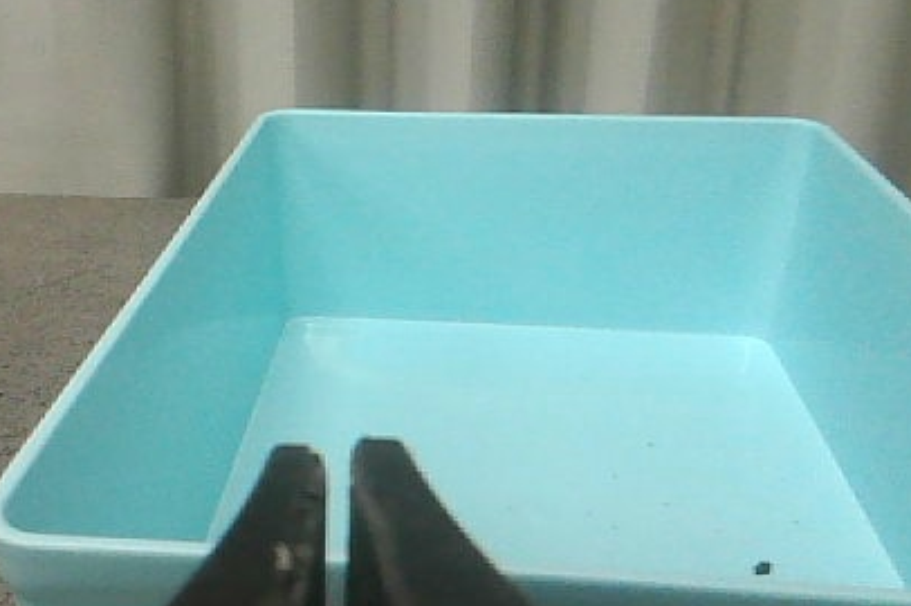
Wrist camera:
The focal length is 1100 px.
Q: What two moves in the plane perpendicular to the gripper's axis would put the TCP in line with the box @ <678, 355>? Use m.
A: Right: 0.154 m, down: 0.134 m.
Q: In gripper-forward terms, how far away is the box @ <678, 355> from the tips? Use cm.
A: Approximately 33.4 cm.
